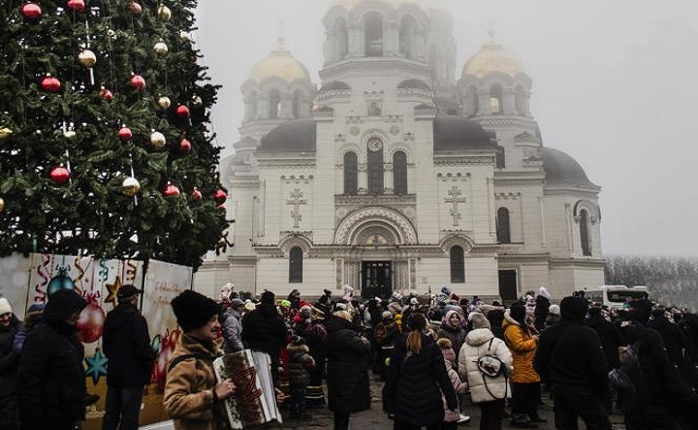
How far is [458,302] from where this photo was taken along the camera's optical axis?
52.1 feet

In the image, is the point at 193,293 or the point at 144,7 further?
the point at 144,7

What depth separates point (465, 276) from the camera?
30.9 meters

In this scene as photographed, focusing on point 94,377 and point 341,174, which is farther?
point 341,174

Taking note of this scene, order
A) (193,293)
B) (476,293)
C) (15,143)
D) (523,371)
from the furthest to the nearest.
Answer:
(476,293) → (523,371) → (15,143) → (193,293)

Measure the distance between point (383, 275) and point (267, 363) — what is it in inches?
1107

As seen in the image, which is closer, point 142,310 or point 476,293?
point 142,310

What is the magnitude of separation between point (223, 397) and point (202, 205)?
18.9ft

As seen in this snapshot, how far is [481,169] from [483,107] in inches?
404

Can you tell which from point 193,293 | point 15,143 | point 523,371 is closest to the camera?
point 193,293

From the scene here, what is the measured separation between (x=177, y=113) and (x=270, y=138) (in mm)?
24777

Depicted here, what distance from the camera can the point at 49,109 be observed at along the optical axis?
7.09 meters

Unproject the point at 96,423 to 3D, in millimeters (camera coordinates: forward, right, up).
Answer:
(7277, -3132, -2591)

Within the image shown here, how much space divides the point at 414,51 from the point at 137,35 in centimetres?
2915

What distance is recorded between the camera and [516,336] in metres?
8.66

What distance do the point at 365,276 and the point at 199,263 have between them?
2238 centimetres

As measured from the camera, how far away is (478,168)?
105 feet

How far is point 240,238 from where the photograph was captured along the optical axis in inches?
1433

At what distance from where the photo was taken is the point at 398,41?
36.0 metres

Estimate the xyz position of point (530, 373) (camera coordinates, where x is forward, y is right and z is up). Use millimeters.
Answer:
(8805, 2728, -2378)

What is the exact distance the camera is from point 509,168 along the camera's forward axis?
126ft

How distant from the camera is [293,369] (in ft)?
31.4

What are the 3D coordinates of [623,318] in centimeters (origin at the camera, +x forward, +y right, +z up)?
(1090, 510, -192)
